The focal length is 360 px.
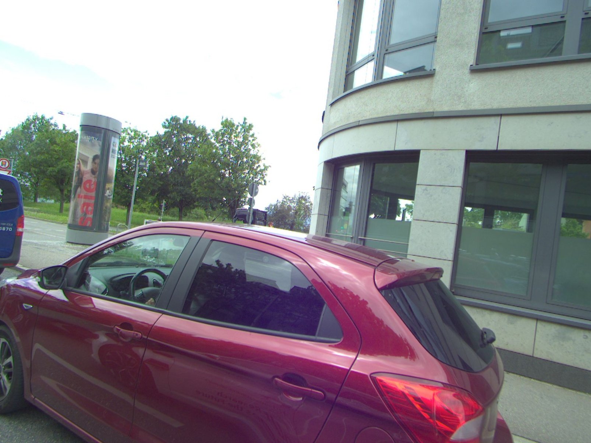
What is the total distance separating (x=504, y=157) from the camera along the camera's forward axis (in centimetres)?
505

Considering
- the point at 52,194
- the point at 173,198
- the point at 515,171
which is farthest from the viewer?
the point at 52,194

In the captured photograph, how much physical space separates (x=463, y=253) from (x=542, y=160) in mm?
1518

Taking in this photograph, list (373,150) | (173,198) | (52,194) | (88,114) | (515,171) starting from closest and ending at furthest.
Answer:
1. (373,150)
2. (515,171)
3. (88,114)
4. (173,198)
5. (52,194)

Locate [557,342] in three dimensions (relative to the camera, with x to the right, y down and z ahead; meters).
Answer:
(3.15, 1.41, 4.40)

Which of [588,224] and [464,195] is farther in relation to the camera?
[464,195]

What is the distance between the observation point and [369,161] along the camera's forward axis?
6.22 metres

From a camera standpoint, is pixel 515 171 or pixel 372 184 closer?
pixel 372 184

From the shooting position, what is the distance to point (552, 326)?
445 cm

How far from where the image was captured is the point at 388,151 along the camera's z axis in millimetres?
5756

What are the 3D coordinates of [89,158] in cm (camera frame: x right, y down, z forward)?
(-776, -227, 1364)

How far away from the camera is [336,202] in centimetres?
732

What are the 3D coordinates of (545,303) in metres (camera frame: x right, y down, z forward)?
(3.18, 1.00, 4.66)

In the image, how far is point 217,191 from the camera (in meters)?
32.2

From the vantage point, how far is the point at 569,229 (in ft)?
15.2

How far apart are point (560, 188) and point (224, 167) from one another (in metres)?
28.5

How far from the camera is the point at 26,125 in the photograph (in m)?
53.3

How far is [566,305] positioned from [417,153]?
2744 mm

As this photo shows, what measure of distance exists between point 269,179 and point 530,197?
28501 mm

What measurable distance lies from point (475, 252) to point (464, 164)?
1.20 meters

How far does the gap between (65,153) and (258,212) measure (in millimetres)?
26467

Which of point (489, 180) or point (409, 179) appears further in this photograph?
point (409, 179)

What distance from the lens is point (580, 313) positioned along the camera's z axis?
4.49 m
